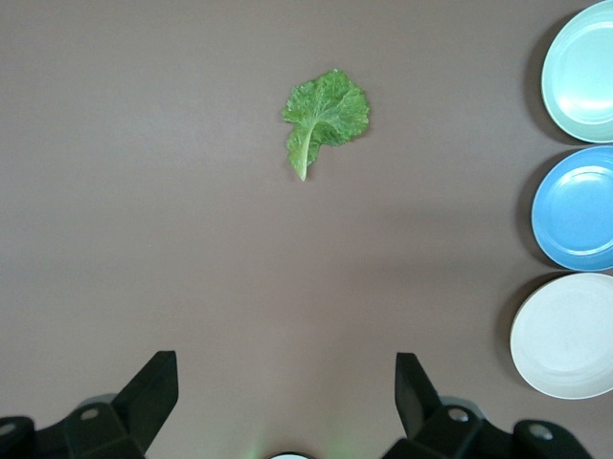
(1) What is the distance between the camera and the point at (361, 113)? (Unit: inches) Roughly is fine. Digits only.
Solution: 22
(2) What is the distance between the camera and the pale stalk seen at (303, 153)? (Unit: inches) Roughly is fine. Digits only.
Solution: 23
(3) What is the distance between the camera and the point at (183, 213)? (Unit: inches) Roughly is fine. Digits only.
Solution: 25
(4) What is the distance between the camera and the point at (274, 432)? (Unit: inches) Roughly is fine. Digits only.
Solution: 27
(5) What is the distance between the camera and the point at (359, 20)? (Unit: inches) Roughly is fine. Digits only.
Solution: 22
(6) What is the distance between the camera and the point at (553, 426)? (Unit: inches) Roughly is fine. Digits only.
Solution: 4
(7) Compared to the point at (64, 429), how much farther from the lens is the point at (309, 381)? (Unit: inches) Roughly is fine. Digits only.
Solution: 23
(8) What distance separates the point at (274, 432) from the point at (553, 426)? (Unit: inches) Roughly is fine. Digits only.
Solution: 27
